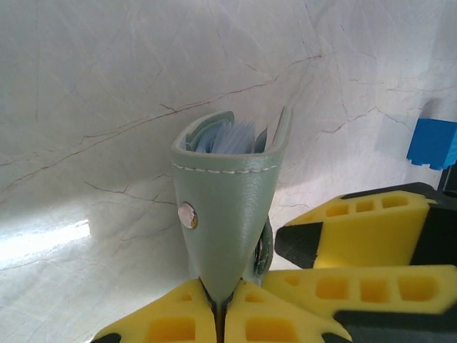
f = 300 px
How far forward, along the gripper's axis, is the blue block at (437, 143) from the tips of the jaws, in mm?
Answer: 189 mm
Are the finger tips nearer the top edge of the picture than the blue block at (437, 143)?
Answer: no
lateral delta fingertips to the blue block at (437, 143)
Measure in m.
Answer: right 0.196 m
